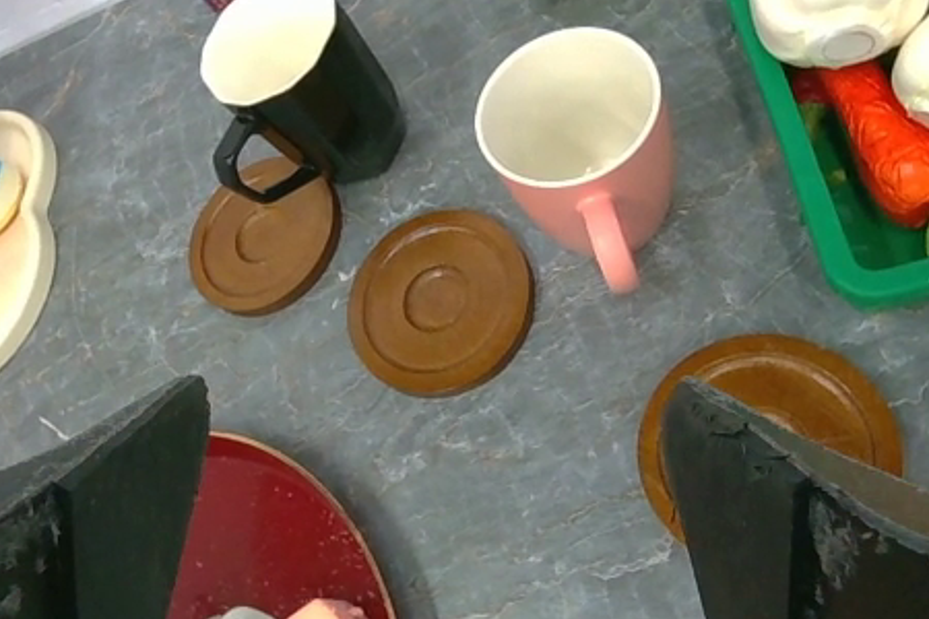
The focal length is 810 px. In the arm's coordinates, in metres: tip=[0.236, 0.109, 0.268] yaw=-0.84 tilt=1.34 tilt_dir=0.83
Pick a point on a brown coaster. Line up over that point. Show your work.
Brown coaster: pixel (442, 289)
Going straight down, the gripper lands at: (664, 560)
Error right in the image ≈ -0.101 m
Error up in the image ≈ 0.151 m
Image right, in the arm's axes = (cos(yaw), sin(yaw)) = (cos(-0.84), sin(-0.84)) = (0.667, -0.745)
Image up, in the arm's axes = (-sin(yaw), cos(yaw)) = (0.745, 0.667)
Move = error right * image right + error up * image up = -0.101 * (0.667, -0.745) + 0.151 * (0.745, 0.667) = (0.045, 0.176) m
Goal = tip + move = (0.236, 0.109) + (0.045, 0.176) = (0.281, 0.285) m
Distance to move = sqrt(0.045^2 + 0.176^2) = 0.182 m
Lined up before moving (within 0.02 m)? 0.182 >= 0.02, so no
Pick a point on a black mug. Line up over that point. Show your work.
Black mug: pixel (287, 62)
Going straight down, the gripper lands at: (664, 560)
Error right in the image ≈ -0.141 m
Error up in the image ≈ 0.243 m
Image right, in the arm's axes = (cos(yaw), sin(yaw)) = (cos(-0.84), sin(-0.84)) = (0.667, -0.745)
Image up, in the arm's axes = (-sin(yaw), cos(yaw)) = (0.745, 0.667)
Move = error right * image right + error up * image up = -0.141 * (0.667, -0.745) + 0.243 * (0.745, 0.667) = (0.087, 0.267) m
Goal = tip + move = (0.236, 0.109) + (0.087, 0.267) = (0.323, 0.376) m
Distance to move = sqrt(0.087^2 + 0.267^2) = 0.281 m
Lined up before moving (within 0.02 m)? 0.281 >= 0.02, so no
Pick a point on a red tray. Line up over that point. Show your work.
Red tray: pixel (273, 543)
Going straight down, the gripper lands at: (664, 560)
Error right in the image ≈ -0.206 m
Error up in the image ≈ 0.021 m
Image right, in the arm's axes = (cos(yaw), sin(yaw)) = (cos(-0.84), sin(-0.84)) = (0.667, -0.745)
Image up, in the arm's axes = (-sin(yaw), cos(yaw)) = (0.745, 0.667)
Move = error right * image right + error up * image up = -0.206 * (0.667, -0.745) + 0.021 * (0.745, 0.667) = (-0.122, 0.167) m
Goal = tip + move = (0.236, 0.109) + (-0.122, 0.167) = (0.114, 0.276) m
Distance to move = sqrt((-0.122)^2 + 0.167^2) = 0.207 m
Lined up before moving (within 0.02 m)? 0.207 >= 0.02, so no
